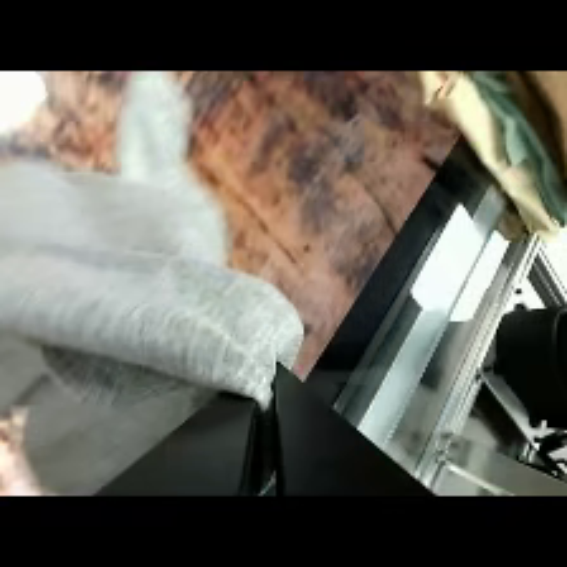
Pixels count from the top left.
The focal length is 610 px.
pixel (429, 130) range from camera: 72 cm.
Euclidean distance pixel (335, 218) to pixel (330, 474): 51 cm.
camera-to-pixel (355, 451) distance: 12 cm.
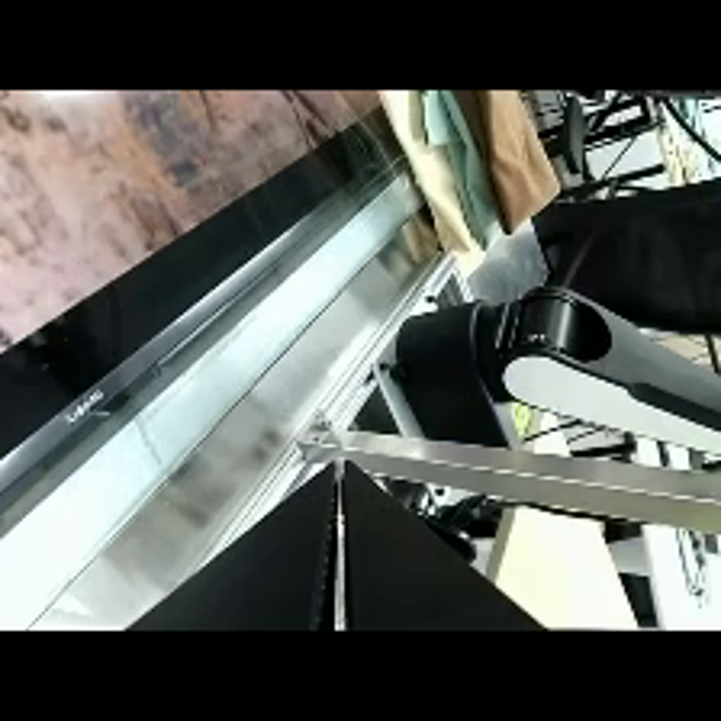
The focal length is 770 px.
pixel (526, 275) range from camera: 104 cm.
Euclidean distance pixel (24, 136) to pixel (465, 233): 50 cm.
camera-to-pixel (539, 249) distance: 111 cm.
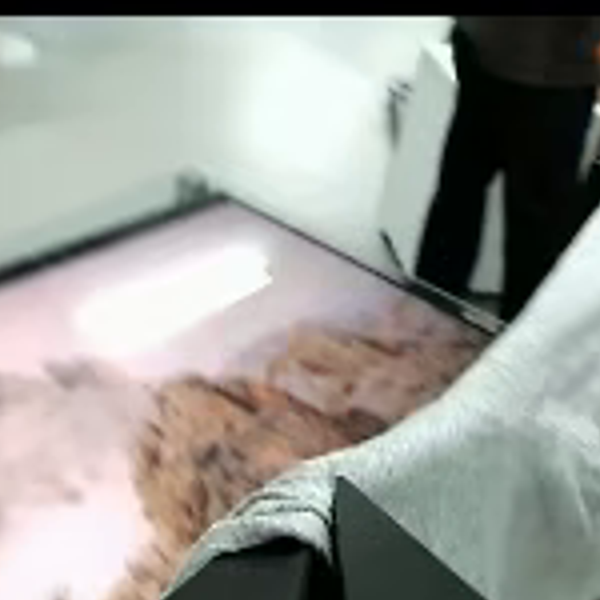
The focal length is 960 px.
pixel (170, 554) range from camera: 90 cm.
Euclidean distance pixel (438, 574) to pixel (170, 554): 81 cm.
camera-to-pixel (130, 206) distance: 146 cm.
